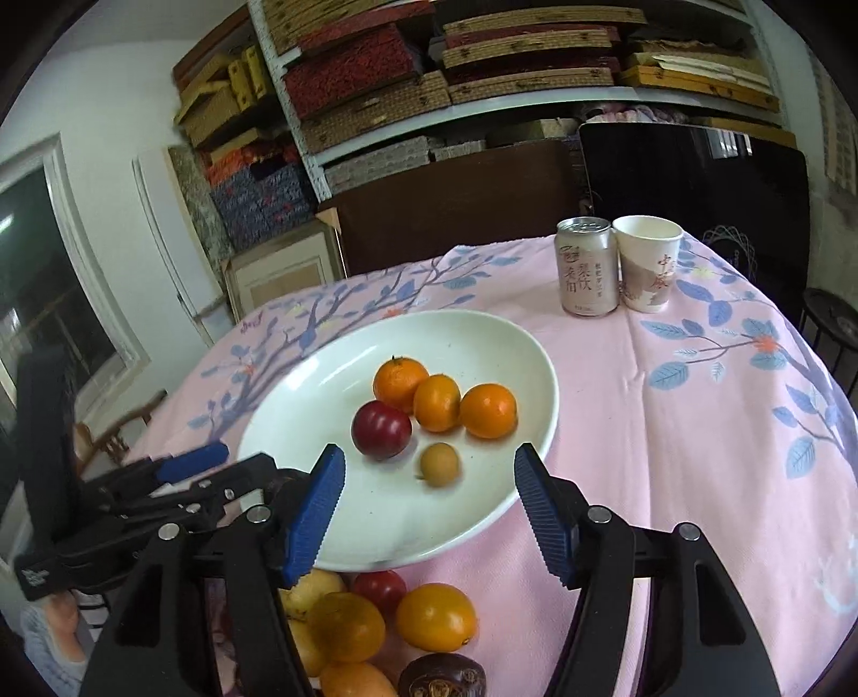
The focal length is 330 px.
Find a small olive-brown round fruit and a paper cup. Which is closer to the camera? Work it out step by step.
Small olive-brown round fruit: pixel (439, 460), depth ≈ 19.4 cm
Paper cup: pixel (648, 241), depth ≈ 22.9 cm
Depths: 19.4 < 22.9
Answer: small olive-brown round fruit
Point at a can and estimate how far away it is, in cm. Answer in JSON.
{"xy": [585, 245], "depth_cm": 26.5}
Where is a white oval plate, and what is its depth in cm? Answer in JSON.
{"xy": [391, 521], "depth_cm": 19.0}
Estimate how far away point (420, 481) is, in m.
0.211
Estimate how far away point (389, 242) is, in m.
1.108
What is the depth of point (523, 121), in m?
0.899
